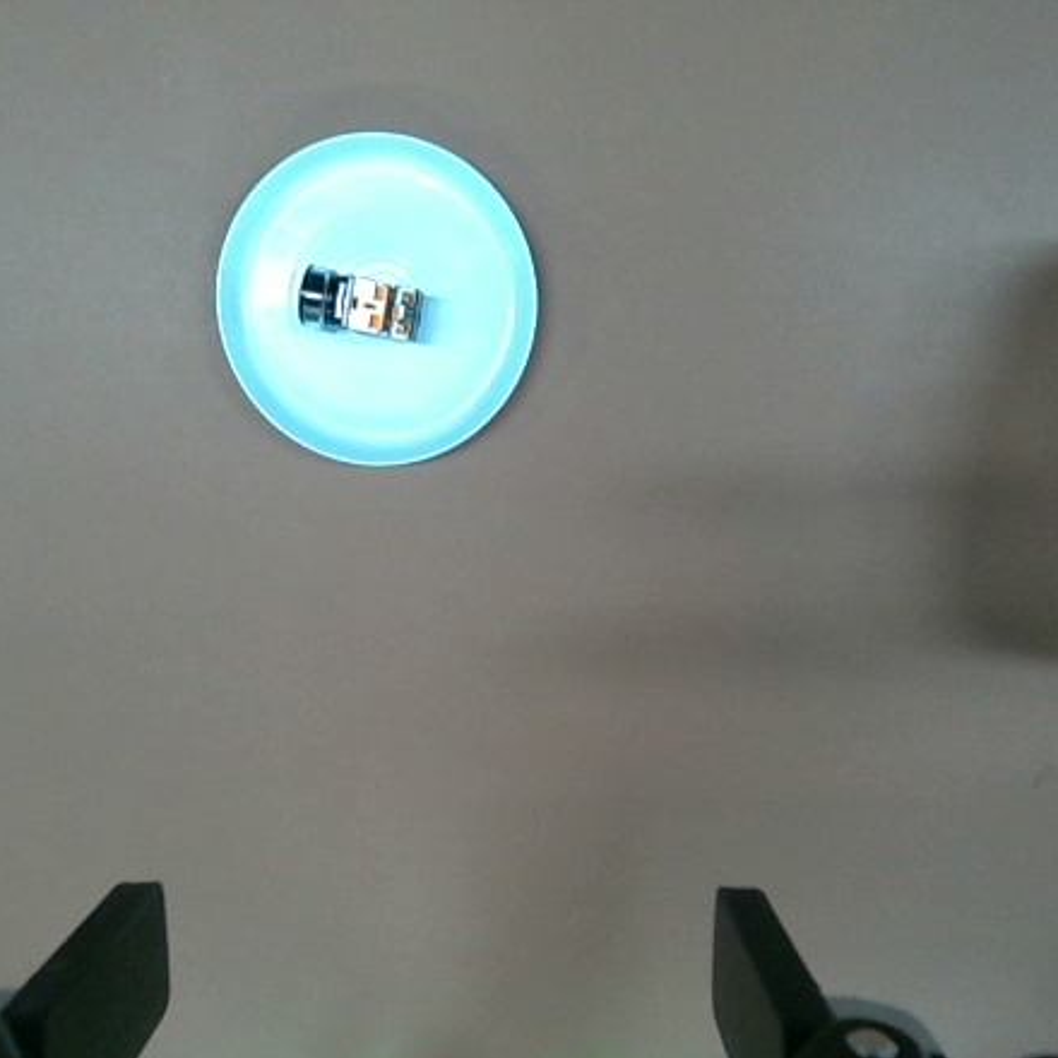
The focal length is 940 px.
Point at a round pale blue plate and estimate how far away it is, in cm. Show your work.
Pixel: (385, 205)
Endpoints: (376, 133), (376, 465)
Span in pixels = 465 - 133 = 332 px
Actual span: about 18.6 cm
Depth = focal length * actual span / span in pixels = 940 * 18.6 / 332 = 52.7 cm
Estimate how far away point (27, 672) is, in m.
0.607
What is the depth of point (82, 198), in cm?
53.9
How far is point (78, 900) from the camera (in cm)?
64.5
